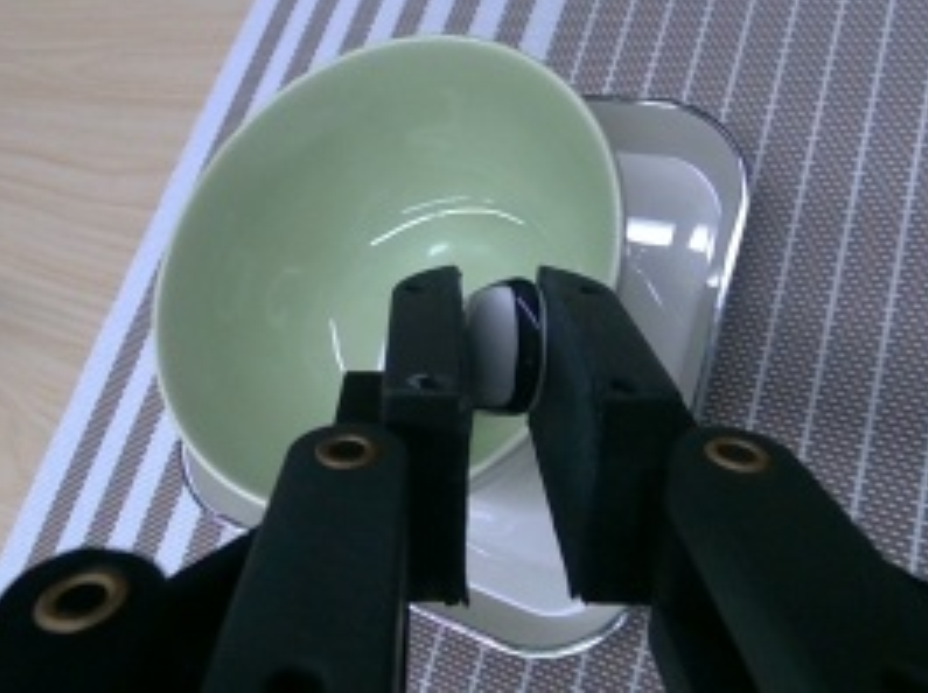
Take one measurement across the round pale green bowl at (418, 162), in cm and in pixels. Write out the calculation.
Physical size ≈ 12.2 cm
Opposite edges: (159, 369), (580, 99)
Size in the image = √((580 - 159)² + (369 - 99)²) = 500 px
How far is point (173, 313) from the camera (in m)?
0.200
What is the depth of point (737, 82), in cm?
23.3
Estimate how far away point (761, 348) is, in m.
0.200
